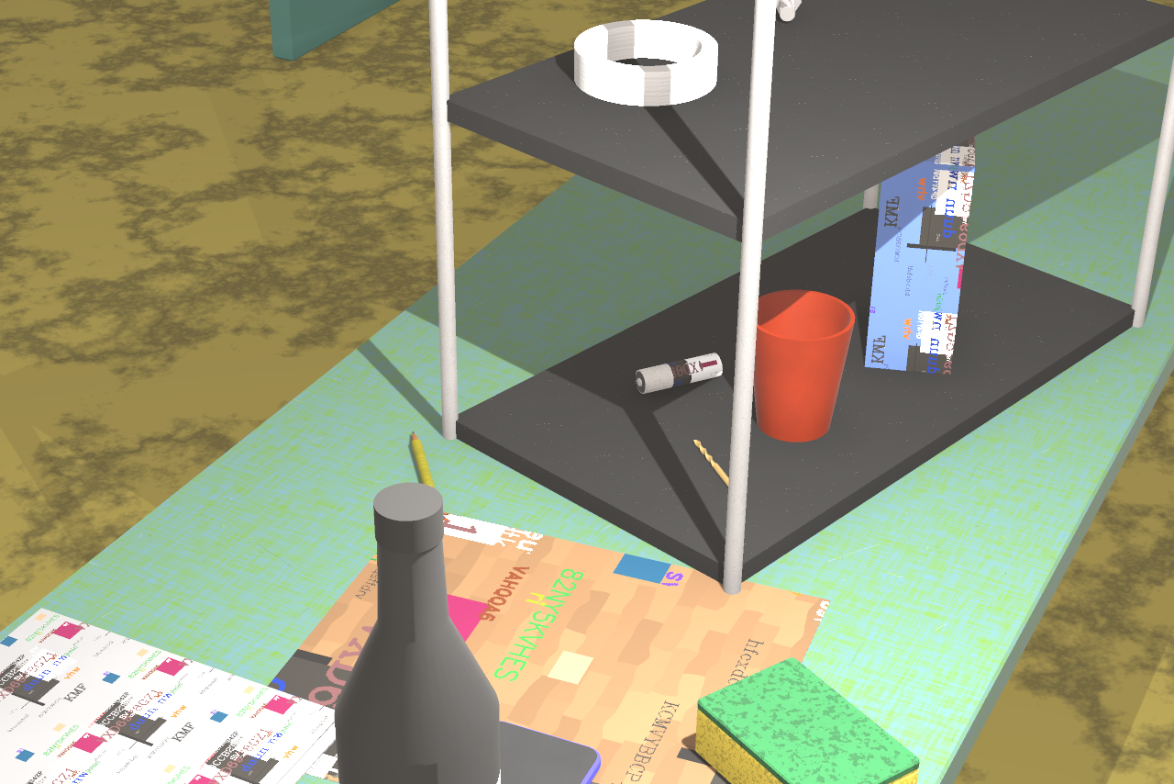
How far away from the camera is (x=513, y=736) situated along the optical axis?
3.871 feet

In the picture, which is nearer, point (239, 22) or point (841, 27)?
point (841, 27)

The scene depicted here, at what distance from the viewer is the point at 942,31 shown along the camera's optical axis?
4.796 ft

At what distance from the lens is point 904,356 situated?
1532mm

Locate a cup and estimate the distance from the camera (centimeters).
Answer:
[799, 364], 140.7 centimeters

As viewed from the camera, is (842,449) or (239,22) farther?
(239,22)

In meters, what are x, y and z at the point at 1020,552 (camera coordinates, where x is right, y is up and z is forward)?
(0.294, -0.108, 1.361)

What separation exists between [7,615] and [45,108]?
5.638 ft

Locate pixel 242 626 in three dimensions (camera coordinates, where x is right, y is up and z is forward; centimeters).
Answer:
(-22.0, -15.0, 128.2)

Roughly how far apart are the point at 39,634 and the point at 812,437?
554 millimetres

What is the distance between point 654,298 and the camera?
1.67m

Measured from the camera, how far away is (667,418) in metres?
1.48

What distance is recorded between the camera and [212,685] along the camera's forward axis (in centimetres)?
120.8

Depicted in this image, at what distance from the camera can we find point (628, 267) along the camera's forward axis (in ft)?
5.63

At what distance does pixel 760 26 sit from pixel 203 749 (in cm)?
52.0

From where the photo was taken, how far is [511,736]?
1.18 m

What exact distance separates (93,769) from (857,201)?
95.3cm

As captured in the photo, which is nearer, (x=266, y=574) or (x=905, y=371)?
(x=266, y=574)

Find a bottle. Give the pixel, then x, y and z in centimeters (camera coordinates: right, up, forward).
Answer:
(415, 666), at (-7.6, -12.1, 88.8)
